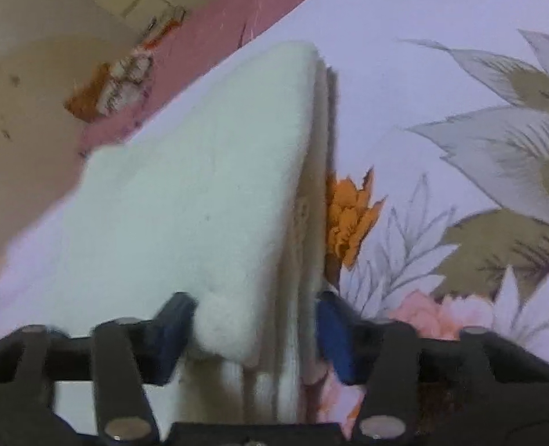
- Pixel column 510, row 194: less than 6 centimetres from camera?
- no
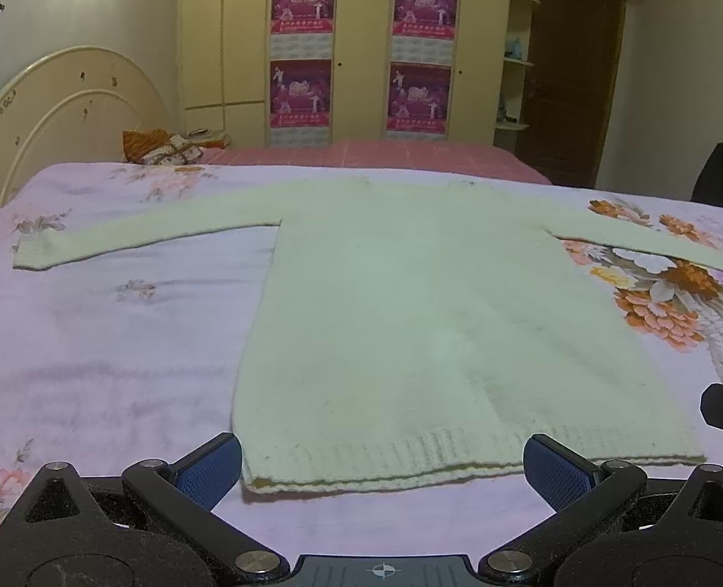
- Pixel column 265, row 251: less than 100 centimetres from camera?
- yes
